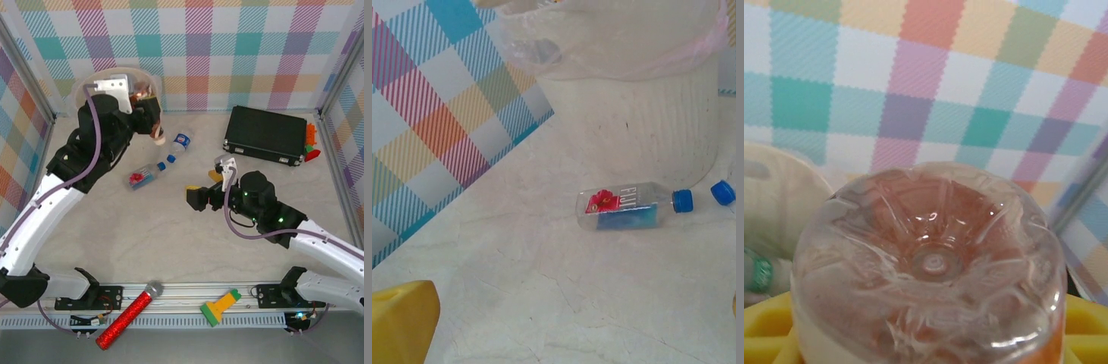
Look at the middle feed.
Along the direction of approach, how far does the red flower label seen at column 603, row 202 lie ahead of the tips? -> ~11.7 in
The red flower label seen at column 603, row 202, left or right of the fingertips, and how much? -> 1.1 in to the right
